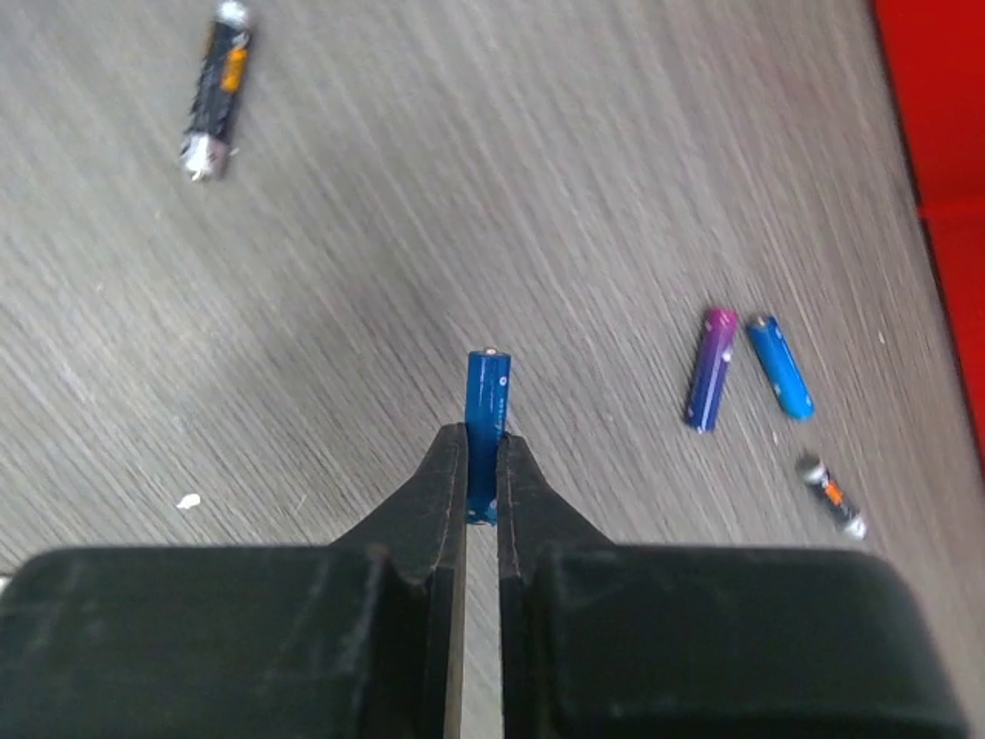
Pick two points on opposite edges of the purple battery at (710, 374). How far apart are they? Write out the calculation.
Real size ~ 4.4 cm
Endpoints: (698, 431), (724, 308)
Apparent size = sqrt((724 - 698)**2 + (431 - 308)**2) = 126 px
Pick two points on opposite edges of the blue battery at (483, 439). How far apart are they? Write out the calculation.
Real size ~ 4.0 cm
Endpoints: (478, 523), (490, 348)
Apparent size = sqrt((490 - 478)**2 + (523 - 348)**2) = 175 px
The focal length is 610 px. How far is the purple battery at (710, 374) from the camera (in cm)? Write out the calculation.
Depth = focal length * real size / apparent size = 610 * 4.4 / 126 = 21.3 cm
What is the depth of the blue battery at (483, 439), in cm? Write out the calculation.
Depth = focal length * real size / apparent size = 610 * 4.0 / 175 = 13.9 cm
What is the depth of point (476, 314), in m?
0.186
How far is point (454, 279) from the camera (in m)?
0.182
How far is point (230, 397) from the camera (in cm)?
16.6
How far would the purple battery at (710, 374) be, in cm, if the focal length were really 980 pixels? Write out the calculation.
Depth = focal length * real size / apparent size = 980 * 4.4 / 126 = 34.2 cm
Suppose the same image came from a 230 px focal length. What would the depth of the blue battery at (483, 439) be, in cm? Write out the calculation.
Depth = focal length * real size / apparent size = 230 * 4.0 / 175 = 5.3 cm
